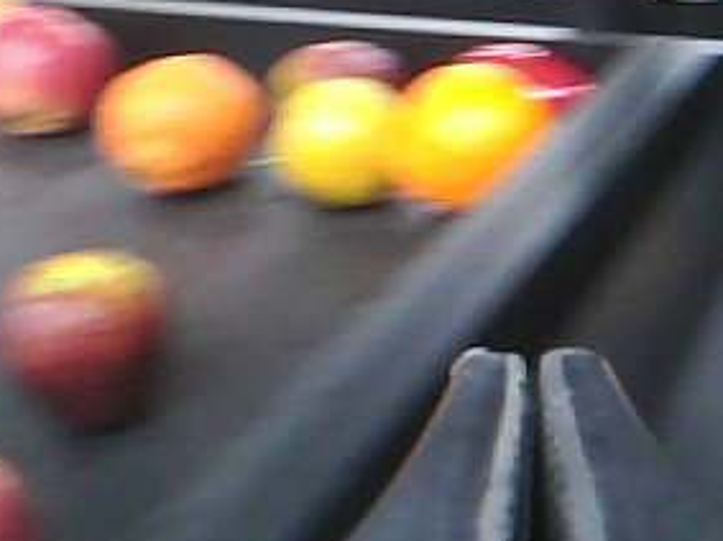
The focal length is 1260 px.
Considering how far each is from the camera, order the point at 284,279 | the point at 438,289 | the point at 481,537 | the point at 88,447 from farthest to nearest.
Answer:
the point at 284,279 → the point at 88,447 → the point at 438,289 → the point at 481,537

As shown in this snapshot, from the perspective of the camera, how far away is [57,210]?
0.874 metres

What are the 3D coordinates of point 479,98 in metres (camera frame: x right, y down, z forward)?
(0.069, -0.102, 0.743)

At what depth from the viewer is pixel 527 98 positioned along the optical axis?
2.464 feet

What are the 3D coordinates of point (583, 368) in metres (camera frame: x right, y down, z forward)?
(0.019, 0.009, 0.110)

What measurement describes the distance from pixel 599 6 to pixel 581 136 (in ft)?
0.651

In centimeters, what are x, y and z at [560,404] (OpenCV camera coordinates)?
(1.6, 1.1, 10.5)

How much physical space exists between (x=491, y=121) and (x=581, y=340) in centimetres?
17.2

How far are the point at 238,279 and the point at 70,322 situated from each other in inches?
6.80

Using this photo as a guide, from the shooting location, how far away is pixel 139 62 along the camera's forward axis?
1.068 meters

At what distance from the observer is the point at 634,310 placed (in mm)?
647

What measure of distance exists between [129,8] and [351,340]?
589mm

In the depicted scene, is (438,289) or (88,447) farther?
(88,447)

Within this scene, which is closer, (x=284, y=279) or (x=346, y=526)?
(x=346, y=526)

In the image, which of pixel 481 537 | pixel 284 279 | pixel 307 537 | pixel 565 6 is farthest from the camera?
pixel 565 6

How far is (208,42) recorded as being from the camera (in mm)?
1021

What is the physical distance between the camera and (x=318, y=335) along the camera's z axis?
682mm

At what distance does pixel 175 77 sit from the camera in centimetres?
83.8

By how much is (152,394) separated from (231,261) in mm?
140

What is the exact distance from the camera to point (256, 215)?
828 millimetres

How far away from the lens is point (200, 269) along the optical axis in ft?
2.518

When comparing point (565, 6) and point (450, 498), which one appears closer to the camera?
point (450, 498)

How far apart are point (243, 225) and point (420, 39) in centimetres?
21.1
